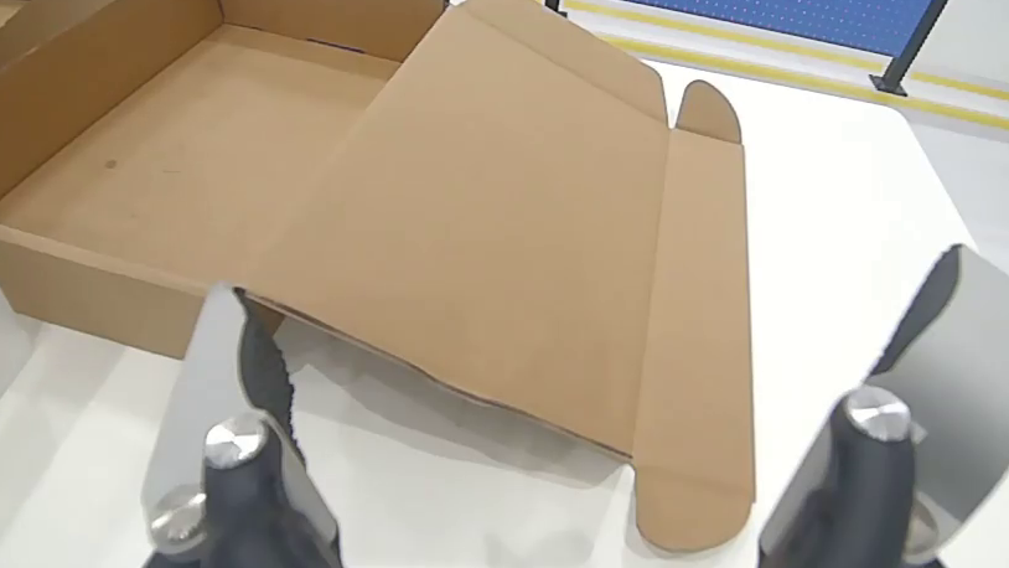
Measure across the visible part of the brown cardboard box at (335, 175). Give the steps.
True size ≈ 48.4 cm
Opposite edges: (20, 59), (749, 327)
Size in the image = √((749 − 20)² + (327 − 59)²) = 777 px
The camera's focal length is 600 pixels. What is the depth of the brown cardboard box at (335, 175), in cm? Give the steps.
Distance from the camera = focal length × true size ÷ size in the image = 600 × 48.4 ÷ 777 = 37.4 cm
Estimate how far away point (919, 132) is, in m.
2.21
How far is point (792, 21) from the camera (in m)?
2.39
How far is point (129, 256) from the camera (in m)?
0.33
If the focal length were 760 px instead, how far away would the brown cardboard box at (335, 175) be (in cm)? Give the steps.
Distance from the camera = focal length × true size ÷ size in the image = 760 × 48.4 ÷ 777 = 47.3 cm
